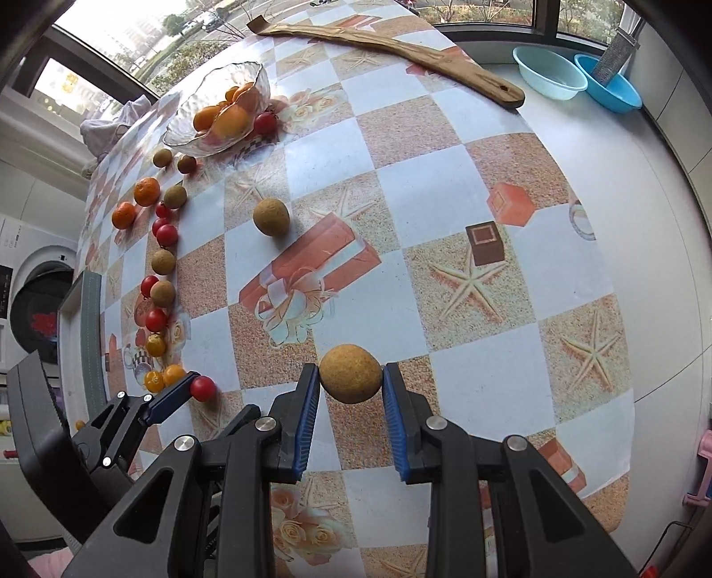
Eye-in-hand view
Between the round brown fruit near (352, 376) and the red cherry tomato near (204, 388), the lens is nearest to the round brown fruit.
To grasp the round brown fruit near (352, 376), the gripper must open about 3 centimeters.
Looking through the camera, the round tan fruit near (164, 259) is about 21 centimeters away.
